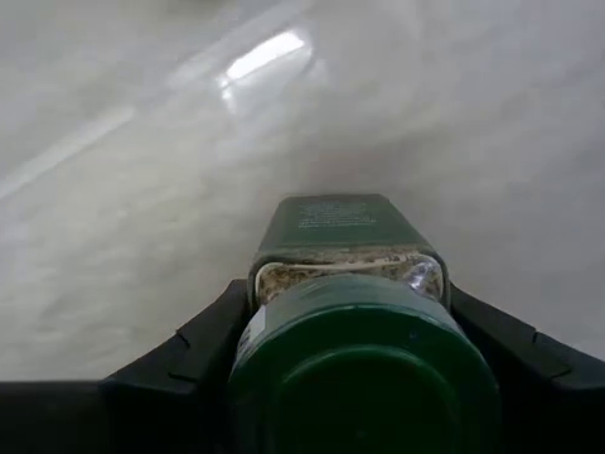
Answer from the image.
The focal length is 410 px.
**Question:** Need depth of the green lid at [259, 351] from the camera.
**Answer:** about 6.6 centimeters

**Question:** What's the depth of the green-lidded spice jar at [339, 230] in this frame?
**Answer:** about 10.6 centimeters

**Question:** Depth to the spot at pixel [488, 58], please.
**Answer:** about 16.8 centimeters

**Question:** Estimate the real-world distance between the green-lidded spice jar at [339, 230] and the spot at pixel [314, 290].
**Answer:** about 3.4 centimeters

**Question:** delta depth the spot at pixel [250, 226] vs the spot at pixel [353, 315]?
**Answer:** about 11.6 centimeters

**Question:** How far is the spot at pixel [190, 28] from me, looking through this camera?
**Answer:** about 16.1 centimeters

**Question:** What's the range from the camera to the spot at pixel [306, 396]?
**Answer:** about 6.6 centimeters

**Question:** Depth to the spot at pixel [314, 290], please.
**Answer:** about 7.5 centimeters

